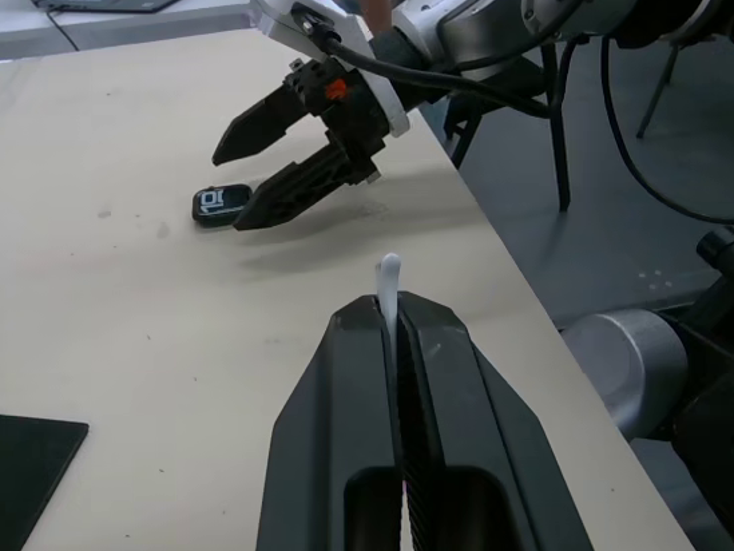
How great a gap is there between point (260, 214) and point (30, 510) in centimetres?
17.7

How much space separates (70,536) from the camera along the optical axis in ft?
0.65

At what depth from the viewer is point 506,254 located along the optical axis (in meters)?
0.31

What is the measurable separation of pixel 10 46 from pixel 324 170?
0.87 metres

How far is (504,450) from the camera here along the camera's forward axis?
64 millimetres

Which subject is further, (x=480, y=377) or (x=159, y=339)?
(x=159, y=339)

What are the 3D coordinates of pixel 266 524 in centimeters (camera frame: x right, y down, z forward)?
(-1.1, 2.7, 5.8)

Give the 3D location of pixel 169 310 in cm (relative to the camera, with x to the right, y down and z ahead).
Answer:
(-10.8, 1.9, 28.3)

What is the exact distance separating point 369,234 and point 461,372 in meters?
0.25

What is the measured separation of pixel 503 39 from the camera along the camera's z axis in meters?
0.28

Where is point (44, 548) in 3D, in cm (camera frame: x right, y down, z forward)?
(-12.2, 10.3, 19.5)

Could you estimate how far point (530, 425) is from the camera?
0.223 feet

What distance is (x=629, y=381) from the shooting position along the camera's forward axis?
35.9 centimetres

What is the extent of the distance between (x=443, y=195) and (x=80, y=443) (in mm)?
250

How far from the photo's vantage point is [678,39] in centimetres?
29.3

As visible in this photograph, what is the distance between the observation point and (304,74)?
293 millimetres

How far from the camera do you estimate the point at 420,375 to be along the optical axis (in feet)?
0.24

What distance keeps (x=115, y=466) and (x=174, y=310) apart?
3.49 inches

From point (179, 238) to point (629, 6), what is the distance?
288 mm

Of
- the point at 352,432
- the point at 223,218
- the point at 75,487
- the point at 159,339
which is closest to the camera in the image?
the point at 352,432

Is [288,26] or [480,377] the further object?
[288,26]

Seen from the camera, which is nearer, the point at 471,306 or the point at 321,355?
the point at 321,355

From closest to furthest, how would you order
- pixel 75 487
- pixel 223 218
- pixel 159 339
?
pixel 75 487, pixel 159 339, pixel 223 218
